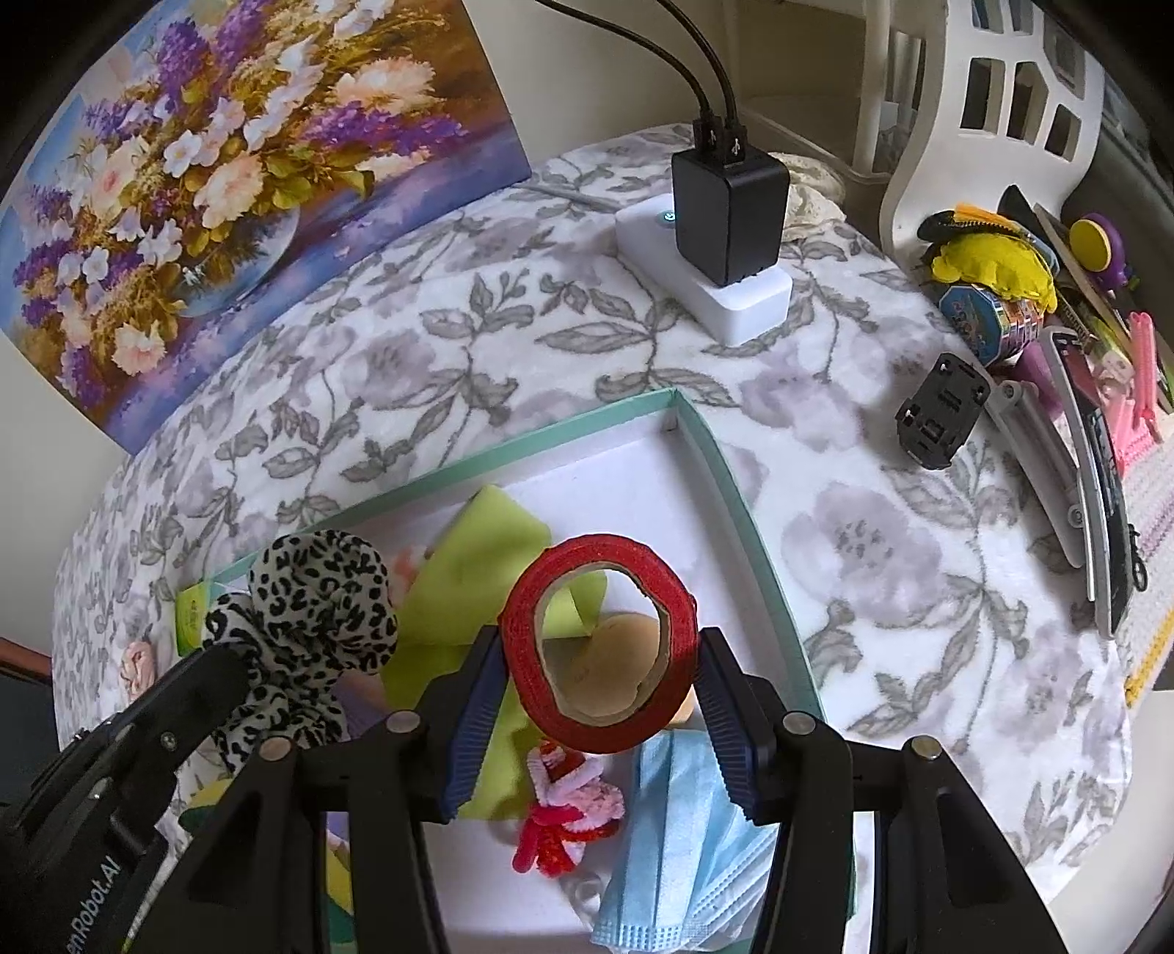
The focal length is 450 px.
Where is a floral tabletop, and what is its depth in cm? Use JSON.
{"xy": [881, 588], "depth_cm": 16.5}
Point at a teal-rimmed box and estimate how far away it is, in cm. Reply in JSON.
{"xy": [742, 507], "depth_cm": 16.1}
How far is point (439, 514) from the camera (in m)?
0.212
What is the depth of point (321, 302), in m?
0.315
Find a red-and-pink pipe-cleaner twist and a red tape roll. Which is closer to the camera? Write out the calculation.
Red-and-pink pipe-cleaner twist: pixel (566, 815), depth: about 13.9 cm
Red tape roll: pixel (588, 558), depth: about 11.7 cm
Comparison: 11.7 < 13.9
Answer: red tape roll
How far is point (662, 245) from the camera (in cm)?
21.9
